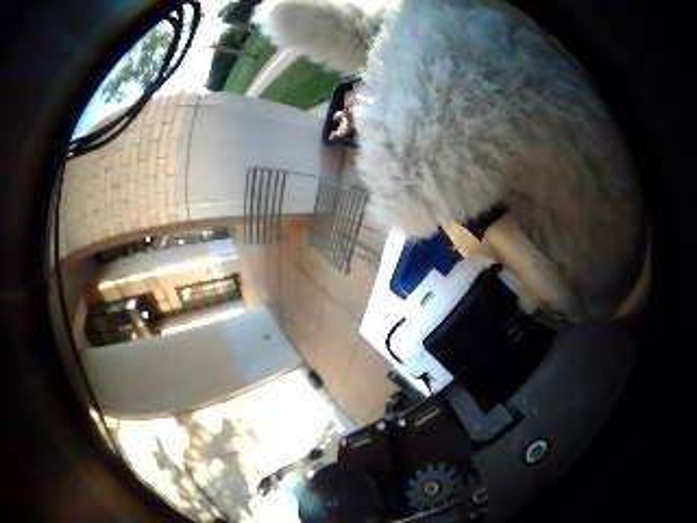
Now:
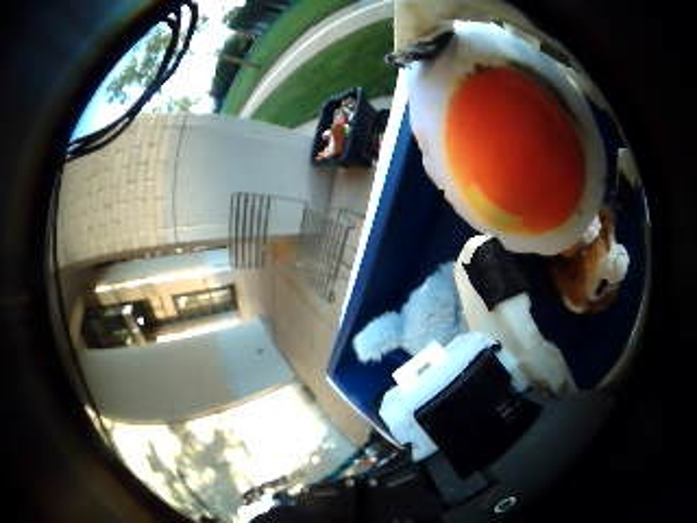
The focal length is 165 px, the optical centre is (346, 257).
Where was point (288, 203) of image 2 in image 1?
[303, 179]
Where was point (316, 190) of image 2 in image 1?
[328, 170]
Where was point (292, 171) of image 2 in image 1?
[305, 150]
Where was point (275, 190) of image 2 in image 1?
[289, 167]
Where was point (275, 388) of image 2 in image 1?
[282, 374]
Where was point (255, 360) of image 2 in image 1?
[262, 346]
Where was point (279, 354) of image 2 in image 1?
[286, 338]
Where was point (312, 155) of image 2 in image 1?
[325, 135]
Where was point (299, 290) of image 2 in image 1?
[308, 273]
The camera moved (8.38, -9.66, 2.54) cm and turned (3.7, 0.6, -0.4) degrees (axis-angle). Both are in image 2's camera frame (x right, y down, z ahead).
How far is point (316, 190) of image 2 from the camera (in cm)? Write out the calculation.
In image 1: (328, 170)
Lens distortion: too large to triangulate
Depth ≈ 129.9 cm
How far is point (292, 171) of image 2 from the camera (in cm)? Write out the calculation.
In image 1: (305, 150)
Lens distortion: too large to triangulate
Depth ≈ 110.9 cm
